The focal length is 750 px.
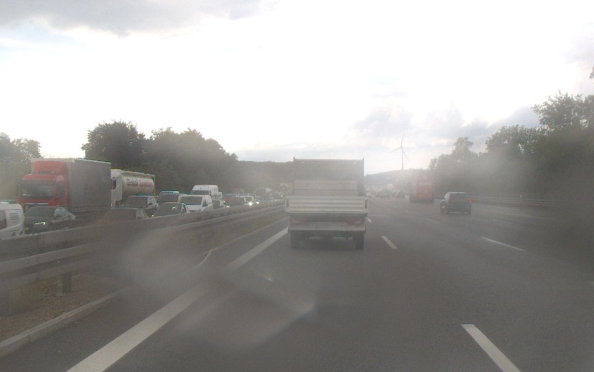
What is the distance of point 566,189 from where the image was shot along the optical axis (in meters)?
69.1

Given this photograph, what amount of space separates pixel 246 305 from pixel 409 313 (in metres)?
2.17

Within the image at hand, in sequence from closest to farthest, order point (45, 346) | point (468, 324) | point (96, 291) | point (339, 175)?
point (45, 346) → point (468, 324) → point (96, 291) → point (339, 175)

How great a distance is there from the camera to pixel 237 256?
57.7 feet

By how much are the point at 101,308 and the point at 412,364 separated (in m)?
4.68

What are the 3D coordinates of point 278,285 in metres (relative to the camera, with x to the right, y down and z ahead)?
(-0.29, 1.52, 12.15)

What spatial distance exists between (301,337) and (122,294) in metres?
3.68

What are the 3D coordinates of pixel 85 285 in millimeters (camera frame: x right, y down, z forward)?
(-3228, 1451, 11795)

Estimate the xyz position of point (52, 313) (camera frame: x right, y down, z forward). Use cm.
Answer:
(-289, 144, 917)

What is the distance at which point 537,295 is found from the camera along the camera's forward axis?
435 inches

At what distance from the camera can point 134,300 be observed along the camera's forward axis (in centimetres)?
1071

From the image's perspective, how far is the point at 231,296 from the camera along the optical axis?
432 inches

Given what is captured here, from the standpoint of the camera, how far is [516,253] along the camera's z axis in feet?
60.2

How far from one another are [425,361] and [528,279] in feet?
22.2

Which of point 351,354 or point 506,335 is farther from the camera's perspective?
point 506,335

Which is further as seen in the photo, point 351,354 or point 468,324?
point 468,324

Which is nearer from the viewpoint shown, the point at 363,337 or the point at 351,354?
the point at 351,354

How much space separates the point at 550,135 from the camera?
77340 mm

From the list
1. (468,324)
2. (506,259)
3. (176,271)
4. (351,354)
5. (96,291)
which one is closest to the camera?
(351,354)

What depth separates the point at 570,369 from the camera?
6308 millimetres

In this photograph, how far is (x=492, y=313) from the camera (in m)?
9.32

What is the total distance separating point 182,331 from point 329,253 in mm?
9924

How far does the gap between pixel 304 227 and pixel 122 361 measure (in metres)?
10.9
